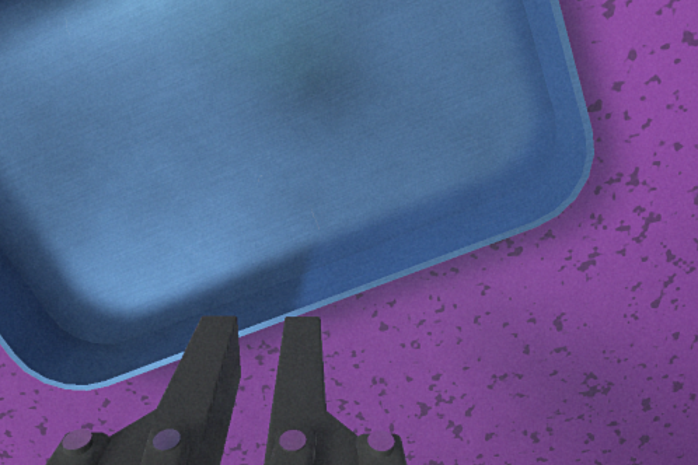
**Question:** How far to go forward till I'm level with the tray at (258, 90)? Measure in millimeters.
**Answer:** Looks like 159 mm.

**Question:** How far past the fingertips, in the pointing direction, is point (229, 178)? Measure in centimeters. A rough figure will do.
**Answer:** That'd be 16 cm.

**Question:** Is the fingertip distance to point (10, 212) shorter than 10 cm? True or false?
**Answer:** False

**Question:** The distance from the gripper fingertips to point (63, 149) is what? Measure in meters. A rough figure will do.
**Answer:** Estimated at 0.20 m.

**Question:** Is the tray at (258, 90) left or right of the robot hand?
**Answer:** For the tray at (258, 90), it's left.

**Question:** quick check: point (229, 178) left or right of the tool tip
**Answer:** Left.

